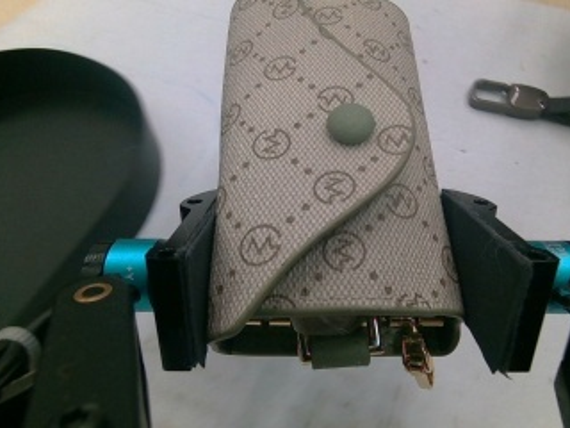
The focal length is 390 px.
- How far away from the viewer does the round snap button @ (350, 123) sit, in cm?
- 7.7 cm.
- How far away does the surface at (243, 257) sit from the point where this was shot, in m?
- 0.075 m.
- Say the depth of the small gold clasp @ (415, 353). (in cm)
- 7.9 cm.
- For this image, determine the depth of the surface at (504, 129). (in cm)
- 21.4 cm.
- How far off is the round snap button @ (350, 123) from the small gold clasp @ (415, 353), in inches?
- 1.9 in.
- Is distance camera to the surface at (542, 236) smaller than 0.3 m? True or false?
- True.
